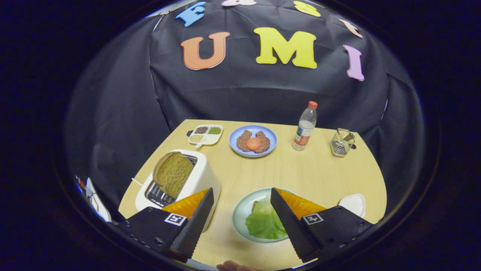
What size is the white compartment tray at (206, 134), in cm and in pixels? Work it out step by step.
Real span ≈ 17.9 cm
Edges: (187, 139), (223, 131)
Apparent span = √((223 − 187)² + (139 − 131)²) = 37 px
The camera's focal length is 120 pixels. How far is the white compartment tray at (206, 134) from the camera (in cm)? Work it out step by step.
Depth = focal length × real span ÷ apparent span = 120 × 17.9 ÷ 37 = 58.1 cm
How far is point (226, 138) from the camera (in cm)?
56.2
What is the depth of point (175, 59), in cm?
52.1
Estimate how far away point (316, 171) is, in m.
0.384
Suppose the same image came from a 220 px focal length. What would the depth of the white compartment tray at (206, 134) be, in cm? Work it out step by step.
Depth = focal length × real span ÷ apparent span = 220 × 17.9 ÷ 37 = 106.4 cm
